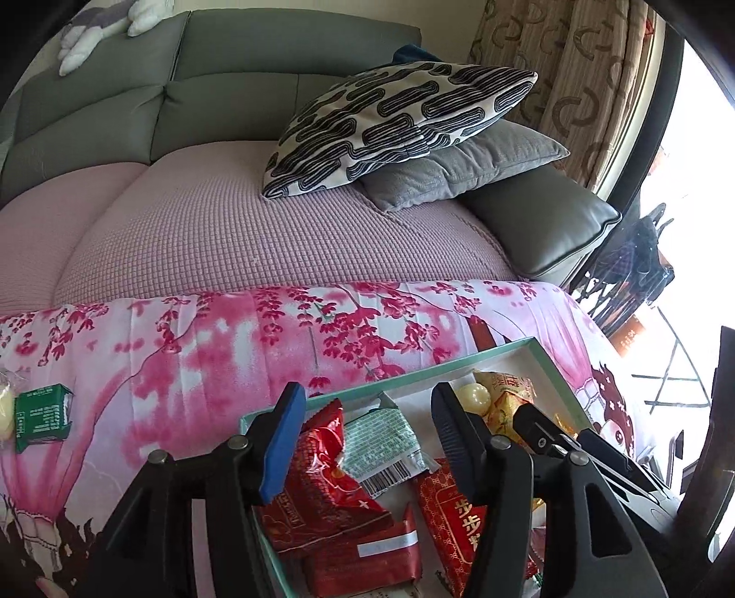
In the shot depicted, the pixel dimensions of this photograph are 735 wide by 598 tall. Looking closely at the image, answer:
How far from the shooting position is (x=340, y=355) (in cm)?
23.2

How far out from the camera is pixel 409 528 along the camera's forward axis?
132mm

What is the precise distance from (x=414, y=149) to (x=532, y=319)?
28.1cm

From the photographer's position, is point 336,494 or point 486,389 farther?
point 486,389

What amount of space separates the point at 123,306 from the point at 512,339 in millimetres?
426

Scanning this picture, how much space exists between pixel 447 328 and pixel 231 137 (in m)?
0.710

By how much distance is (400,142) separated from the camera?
0.322m

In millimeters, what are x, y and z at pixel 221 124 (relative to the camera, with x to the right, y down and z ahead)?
(-379, -500, 537)

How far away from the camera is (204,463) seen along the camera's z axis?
6.8 cm

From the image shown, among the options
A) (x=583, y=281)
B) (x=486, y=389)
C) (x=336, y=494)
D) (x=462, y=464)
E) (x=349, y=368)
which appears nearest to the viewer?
(x=462, y=464)

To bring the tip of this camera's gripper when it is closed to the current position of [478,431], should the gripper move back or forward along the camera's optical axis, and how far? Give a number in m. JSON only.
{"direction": "back", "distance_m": 0.045}

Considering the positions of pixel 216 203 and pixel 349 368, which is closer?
pixel 349 368

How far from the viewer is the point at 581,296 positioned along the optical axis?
3.476ft

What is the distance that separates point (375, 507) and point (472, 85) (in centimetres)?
44.6

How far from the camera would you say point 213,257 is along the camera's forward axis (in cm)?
27.8

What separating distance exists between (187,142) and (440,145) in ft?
2.135

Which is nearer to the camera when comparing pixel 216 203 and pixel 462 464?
pixel 462 464

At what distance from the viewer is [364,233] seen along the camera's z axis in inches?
14.02

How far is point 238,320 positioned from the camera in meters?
0.228

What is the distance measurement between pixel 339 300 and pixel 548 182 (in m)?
0.476

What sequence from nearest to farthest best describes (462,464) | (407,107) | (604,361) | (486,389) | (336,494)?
1. (462,464)
2. (336,494)
3. (486,389)
4. (407,107)
5. (604,361)

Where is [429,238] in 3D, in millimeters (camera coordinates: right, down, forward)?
(91, -113, 390)

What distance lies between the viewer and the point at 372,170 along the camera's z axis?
0.382 m

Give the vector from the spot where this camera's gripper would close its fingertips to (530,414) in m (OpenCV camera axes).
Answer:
(0.096, 0.022, 0.008)

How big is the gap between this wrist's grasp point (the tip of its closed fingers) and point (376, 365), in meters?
0.105

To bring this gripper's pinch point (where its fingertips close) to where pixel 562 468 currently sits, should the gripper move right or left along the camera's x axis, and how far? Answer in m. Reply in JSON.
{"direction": "right", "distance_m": 0.063}

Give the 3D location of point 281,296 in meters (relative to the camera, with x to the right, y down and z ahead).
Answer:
(-0.082, -0.020, 0.264)
